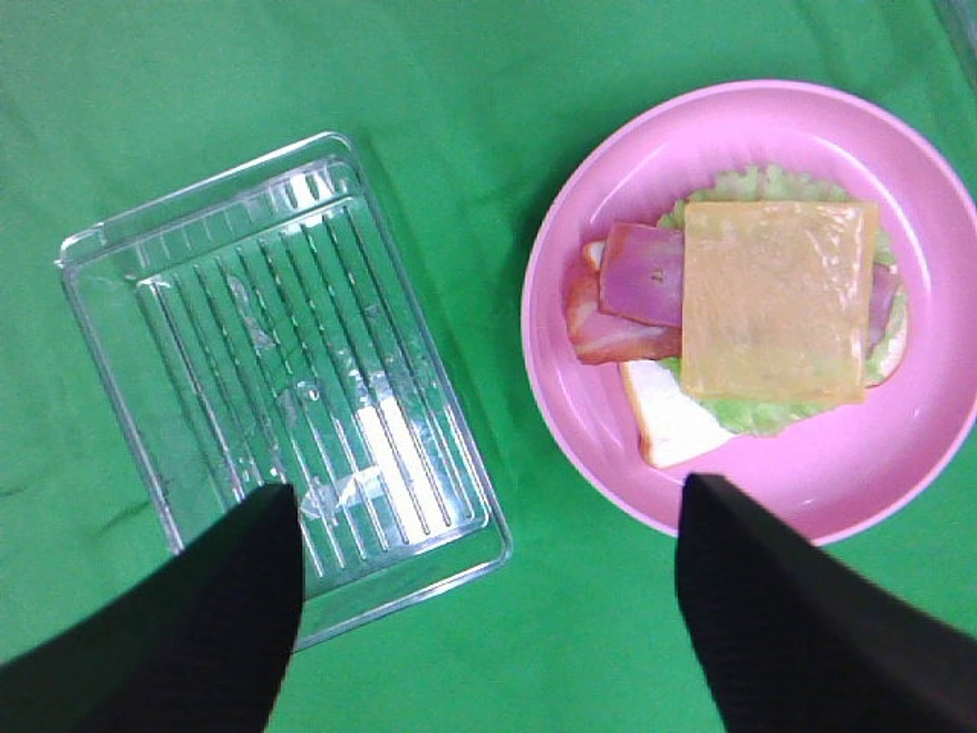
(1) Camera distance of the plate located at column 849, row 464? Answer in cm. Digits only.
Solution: 35.8
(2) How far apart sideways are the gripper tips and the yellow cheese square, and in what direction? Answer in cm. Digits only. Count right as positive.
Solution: 13.2
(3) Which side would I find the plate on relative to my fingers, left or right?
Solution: right
